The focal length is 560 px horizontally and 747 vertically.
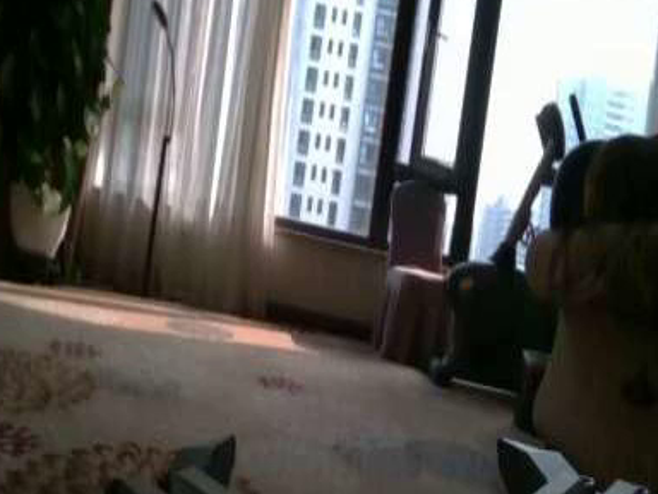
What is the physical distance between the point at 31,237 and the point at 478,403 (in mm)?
2462

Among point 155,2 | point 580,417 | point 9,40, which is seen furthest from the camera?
point 155,2

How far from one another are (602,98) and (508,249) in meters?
1.636

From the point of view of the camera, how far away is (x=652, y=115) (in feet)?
12.755

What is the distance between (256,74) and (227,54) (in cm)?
22.8

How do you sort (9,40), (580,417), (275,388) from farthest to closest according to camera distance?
(9,40)
(275,388)
(580,417)

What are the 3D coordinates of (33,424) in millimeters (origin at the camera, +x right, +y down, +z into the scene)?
(-741, 334, 1395)

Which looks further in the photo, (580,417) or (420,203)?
(420,203)

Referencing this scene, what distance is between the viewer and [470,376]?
3048 millimetres

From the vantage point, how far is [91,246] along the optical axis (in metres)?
3.801

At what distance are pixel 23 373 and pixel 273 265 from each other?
2223mm

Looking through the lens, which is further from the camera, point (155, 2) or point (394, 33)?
point (394, 33)

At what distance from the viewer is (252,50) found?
381.6 centimetres

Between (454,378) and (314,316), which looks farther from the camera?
(314,316)

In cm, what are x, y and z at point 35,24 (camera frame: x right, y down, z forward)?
(-154.5, -87.3, 297.1)

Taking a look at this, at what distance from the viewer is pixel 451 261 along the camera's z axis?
3981 millimetres

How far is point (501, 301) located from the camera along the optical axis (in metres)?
3.049

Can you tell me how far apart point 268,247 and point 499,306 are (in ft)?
5.118

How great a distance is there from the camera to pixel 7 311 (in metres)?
2.412

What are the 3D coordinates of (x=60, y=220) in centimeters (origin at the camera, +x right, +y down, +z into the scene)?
(-150.2, -11.0, 314.3)

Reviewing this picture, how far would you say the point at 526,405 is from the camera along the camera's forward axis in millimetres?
2337

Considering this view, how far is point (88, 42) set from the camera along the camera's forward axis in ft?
10.602

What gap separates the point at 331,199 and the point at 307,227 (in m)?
0.258
